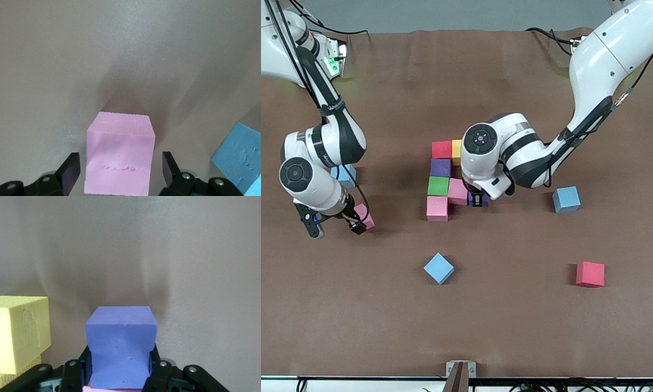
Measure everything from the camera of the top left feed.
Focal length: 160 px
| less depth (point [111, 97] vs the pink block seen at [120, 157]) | The pink block seen at [120, 157]. |
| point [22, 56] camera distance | 0.181 m. |
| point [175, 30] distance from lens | 0.176 m. |
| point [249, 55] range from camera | 0.181 m. |
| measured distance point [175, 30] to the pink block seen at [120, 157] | 0.146 m. |
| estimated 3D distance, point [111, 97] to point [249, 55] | 0.168 m. |
